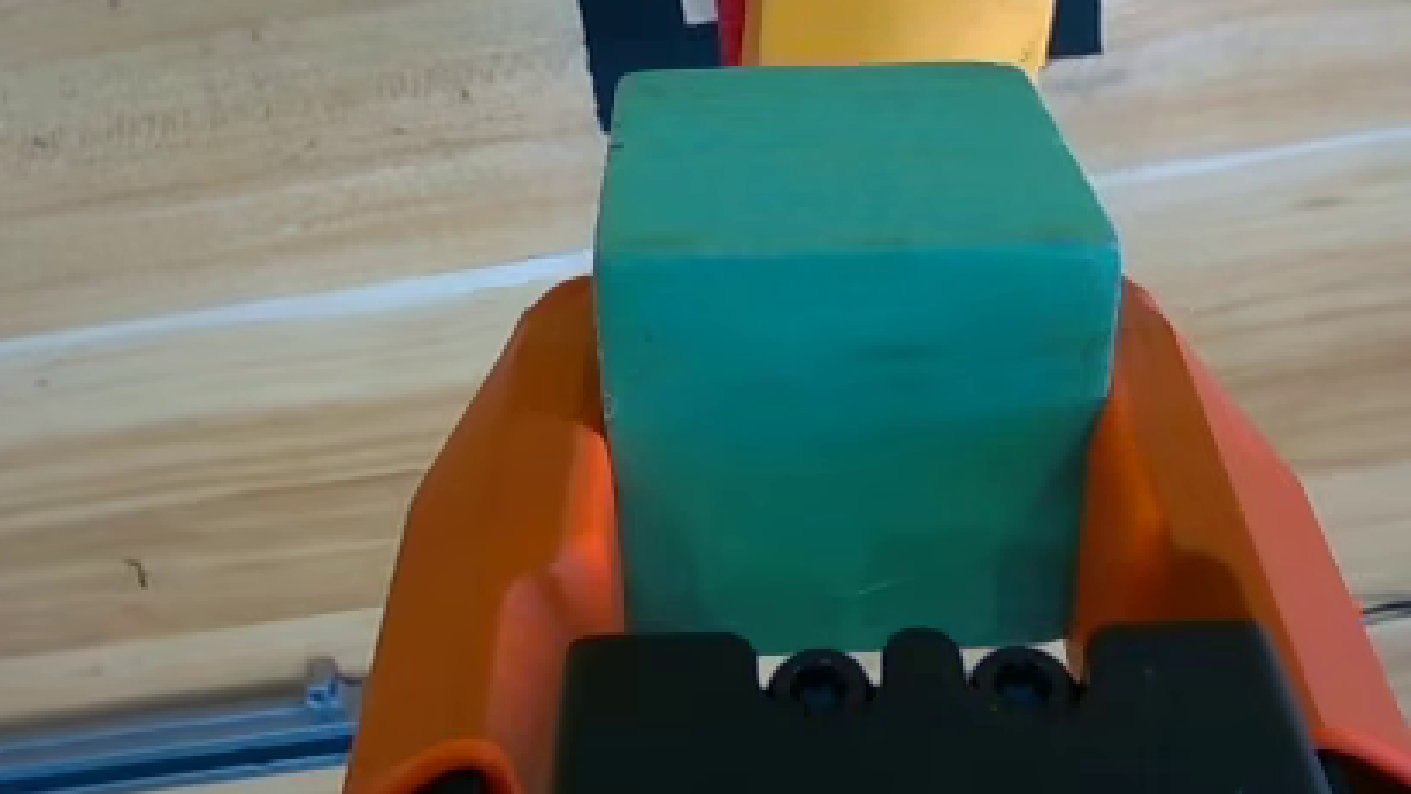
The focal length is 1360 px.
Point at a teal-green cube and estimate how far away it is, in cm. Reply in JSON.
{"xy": [853, 264], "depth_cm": 10.6}
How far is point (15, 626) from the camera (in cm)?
34.0
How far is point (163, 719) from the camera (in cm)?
35.2
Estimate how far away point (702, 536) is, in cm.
11.9
